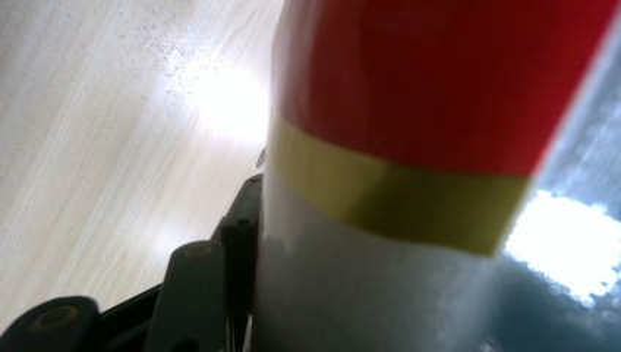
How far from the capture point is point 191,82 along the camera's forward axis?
0.24 metres

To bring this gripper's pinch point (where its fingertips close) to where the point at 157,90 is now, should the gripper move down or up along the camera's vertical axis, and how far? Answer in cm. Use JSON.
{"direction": "up", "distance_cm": 6.3}

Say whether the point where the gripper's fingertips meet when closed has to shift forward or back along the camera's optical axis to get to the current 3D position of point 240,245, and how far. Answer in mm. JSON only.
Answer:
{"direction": "back", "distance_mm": 36}

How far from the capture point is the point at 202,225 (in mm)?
431

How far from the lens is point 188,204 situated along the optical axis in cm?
34.9

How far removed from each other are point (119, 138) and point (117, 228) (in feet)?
0.28

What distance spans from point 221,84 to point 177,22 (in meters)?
0.09

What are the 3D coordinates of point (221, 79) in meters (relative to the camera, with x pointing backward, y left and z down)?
(-0.278, 0.077, -0.084)

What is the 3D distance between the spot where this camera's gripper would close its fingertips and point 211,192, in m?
0.32

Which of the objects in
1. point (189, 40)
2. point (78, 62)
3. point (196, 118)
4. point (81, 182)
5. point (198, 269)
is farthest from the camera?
point (196, 118)

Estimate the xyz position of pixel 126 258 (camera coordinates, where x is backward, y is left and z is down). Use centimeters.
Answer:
(-28.4, 16.4, 7.4)

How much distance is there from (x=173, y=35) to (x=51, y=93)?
0.08m

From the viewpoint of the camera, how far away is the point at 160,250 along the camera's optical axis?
34.3 cm

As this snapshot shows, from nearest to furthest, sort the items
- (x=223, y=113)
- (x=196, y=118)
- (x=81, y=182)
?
(x=81, y=182) → (x=196, y=118) → (x=223, y=113)

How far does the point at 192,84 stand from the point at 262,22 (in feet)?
0.33

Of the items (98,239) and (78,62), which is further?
(98,239)

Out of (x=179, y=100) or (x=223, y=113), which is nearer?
(x=179, y=100)

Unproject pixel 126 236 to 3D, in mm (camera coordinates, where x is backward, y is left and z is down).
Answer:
(-266, 154, 51)

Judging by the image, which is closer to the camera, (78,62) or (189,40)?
(78,62)

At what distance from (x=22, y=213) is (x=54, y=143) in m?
0.04

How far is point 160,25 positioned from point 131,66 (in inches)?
1.15

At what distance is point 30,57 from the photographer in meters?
0.13

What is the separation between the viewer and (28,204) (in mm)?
162

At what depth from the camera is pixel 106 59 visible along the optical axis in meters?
0.16

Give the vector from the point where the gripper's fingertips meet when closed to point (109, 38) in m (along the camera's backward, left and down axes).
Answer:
(-0.044, 0.108, -0.074)

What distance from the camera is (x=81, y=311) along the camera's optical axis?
55 millimetres

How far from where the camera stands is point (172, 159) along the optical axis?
0.885 feet
